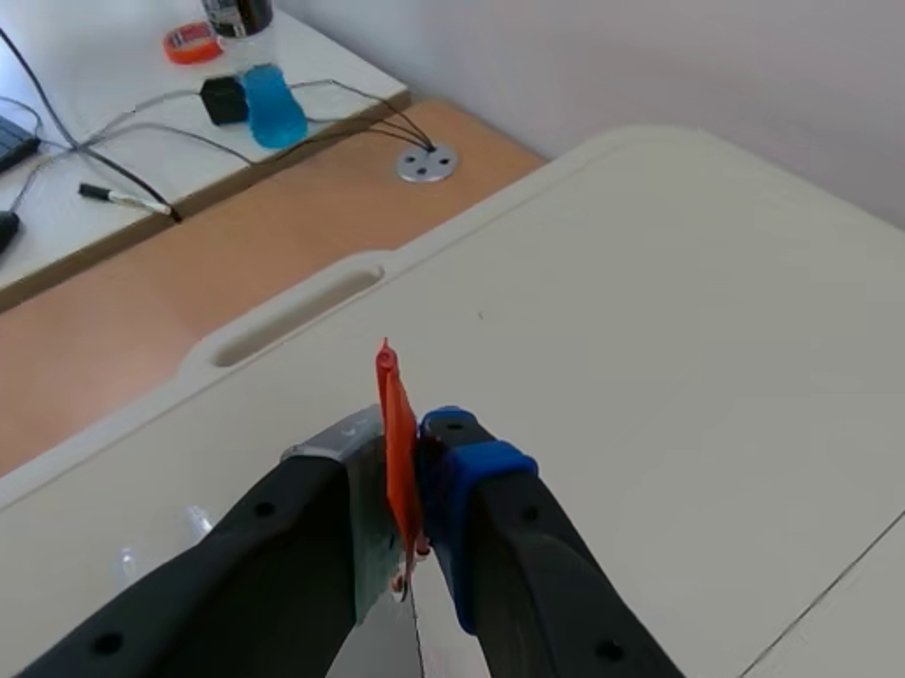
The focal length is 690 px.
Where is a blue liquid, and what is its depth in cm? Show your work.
Position in the image: (280, 123)
Opposite edges: (248, 118), (292, 96)
Size in pixels = sqrt((292 - 248)^2 + (118 - 96)^2) = 49 px
Physical size: about 6.0 cm
Distance from the camera = focal length * physical size / size in pixels = 690 * 6.0 / 49 = 84.5 cm
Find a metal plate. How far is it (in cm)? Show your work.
Position in the image: (420, 165)
Opposite edges: (398, 164), (457, 164)
Size in pixels = 457 - 398 = 59 px
Physical size: about 7.2 cm
Distance from the camera = focal length * physical size / size in pixels = 690 * 7.2 / 59 = 84.2 cm
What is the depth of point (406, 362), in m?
0.337
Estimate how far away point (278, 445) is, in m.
0.313
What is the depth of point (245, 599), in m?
0.077
